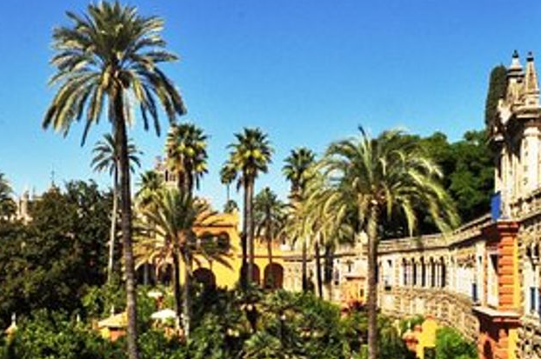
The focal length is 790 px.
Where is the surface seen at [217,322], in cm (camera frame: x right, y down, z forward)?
(-213, 571, 3126)

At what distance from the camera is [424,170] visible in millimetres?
31395

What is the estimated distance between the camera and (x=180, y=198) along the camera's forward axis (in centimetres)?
3906

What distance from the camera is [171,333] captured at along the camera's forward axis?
36702 mm

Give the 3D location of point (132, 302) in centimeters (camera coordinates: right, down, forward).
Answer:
(-464, 416, 2611)

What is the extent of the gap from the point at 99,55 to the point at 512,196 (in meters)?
14.1

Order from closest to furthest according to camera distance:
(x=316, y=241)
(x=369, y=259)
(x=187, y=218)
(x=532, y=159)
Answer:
(x=532, y=159) < (x=369, y=259) < (x=187, y=218) < (x=316, y=241)

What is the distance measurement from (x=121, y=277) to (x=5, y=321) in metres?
13.1

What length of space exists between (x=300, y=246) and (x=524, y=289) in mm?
53803

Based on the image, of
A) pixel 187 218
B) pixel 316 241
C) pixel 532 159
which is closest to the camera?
pixel 532 159

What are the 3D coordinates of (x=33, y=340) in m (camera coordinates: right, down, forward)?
(-9.13, 6.19, 29.40)

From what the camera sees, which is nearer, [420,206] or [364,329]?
[420,206]

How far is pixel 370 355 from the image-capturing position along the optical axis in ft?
90.4

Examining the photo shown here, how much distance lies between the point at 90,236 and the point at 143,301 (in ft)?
18.3

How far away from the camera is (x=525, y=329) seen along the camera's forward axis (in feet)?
74.9

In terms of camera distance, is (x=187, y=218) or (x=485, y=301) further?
(x=187, y=218)

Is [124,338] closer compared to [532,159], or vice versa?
[532,159]

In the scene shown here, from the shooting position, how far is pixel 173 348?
96.1ft

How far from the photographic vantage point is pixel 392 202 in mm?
27608

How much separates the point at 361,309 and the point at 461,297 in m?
12.9

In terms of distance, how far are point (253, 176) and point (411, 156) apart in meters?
28.6

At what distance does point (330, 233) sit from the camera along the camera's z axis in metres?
28.8

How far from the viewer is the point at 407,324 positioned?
47.3 m
